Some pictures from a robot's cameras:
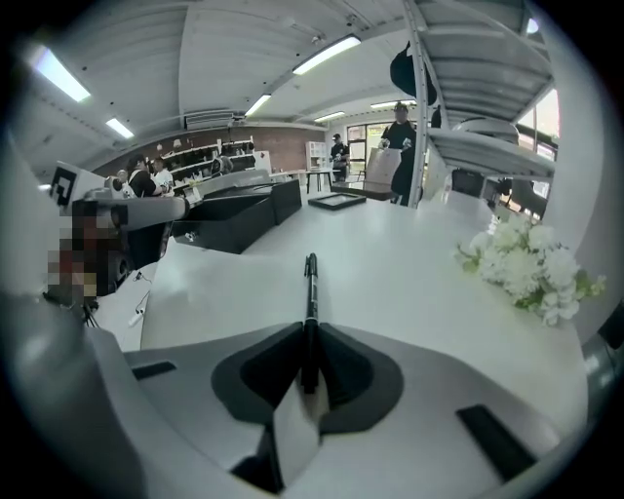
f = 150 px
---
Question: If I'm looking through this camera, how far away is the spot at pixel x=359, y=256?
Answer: 20.6 cm

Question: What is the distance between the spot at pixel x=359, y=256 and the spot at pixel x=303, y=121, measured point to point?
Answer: 644.6 cm

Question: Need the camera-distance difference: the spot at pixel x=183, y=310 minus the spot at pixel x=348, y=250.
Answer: -8.8 cm

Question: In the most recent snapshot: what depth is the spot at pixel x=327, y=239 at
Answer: 25.4 cm

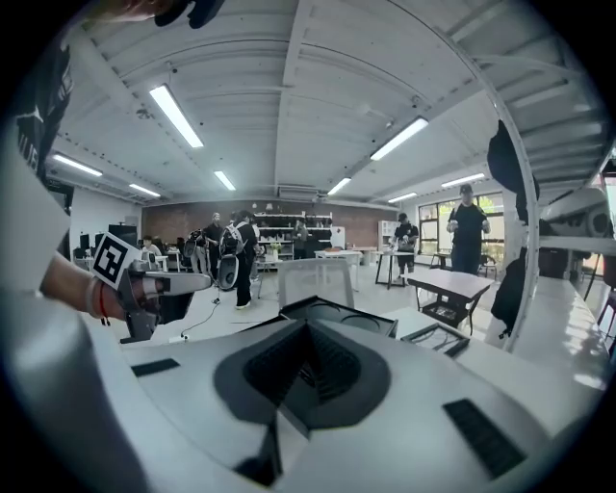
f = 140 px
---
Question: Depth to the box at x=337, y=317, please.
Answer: 32.5 cm

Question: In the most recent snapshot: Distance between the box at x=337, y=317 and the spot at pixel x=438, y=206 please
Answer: 624.7 cm

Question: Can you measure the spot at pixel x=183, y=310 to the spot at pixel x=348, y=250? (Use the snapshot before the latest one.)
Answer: 23.3 cm

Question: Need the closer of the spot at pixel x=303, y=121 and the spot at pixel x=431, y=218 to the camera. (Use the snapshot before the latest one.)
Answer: the spot at pixel x=431, y=218

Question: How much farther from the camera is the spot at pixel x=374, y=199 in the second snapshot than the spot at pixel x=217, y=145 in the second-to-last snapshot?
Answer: 182.1 cm

